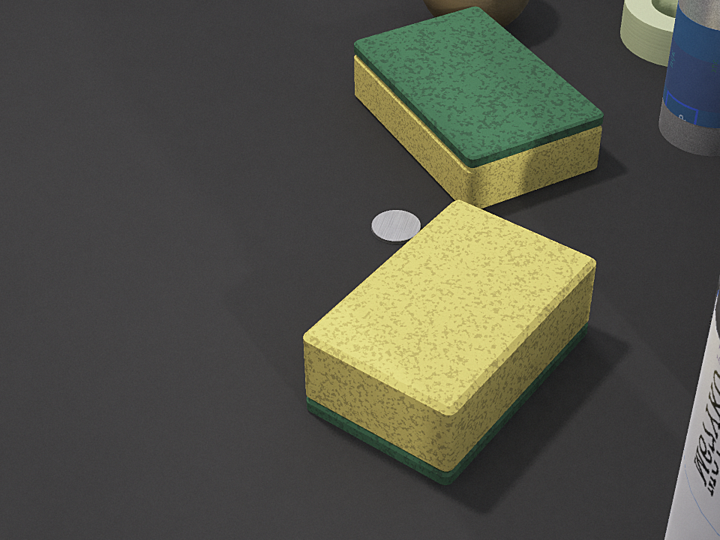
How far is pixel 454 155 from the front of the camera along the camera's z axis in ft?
1.859

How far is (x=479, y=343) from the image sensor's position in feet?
1.516

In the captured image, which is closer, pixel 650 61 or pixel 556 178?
pixel 556 178

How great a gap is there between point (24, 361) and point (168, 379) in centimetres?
5.5

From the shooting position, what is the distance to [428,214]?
1.884 ft

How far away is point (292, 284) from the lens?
0.541 metres

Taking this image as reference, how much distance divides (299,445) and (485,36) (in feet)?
0.768

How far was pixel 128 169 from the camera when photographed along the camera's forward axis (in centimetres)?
59.9

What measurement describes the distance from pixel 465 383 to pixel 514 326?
3.2 centimetres

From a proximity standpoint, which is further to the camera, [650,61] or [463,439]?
[650,61]

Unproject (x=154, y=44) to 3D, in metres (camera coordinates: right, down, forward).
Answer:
(-0.101, -0.111, 0.677)

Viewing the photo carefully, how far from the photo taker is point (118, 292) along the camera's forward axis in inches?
21.21

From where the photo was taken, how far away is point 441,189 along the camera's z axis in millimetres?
587

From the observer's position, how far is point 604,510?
45.5 centimetres

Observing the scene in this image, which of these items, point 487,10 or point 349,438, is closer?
point 349,438

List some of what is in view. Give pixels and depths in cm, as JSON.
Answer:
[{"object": "sponge", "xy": [448, 339], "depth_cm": 46.4}]

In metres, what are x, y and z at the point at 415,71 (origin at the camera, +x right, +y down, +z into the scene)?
(0.024, -0.087, 0.602)

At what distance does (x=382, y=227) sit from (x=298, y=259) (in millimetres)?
38
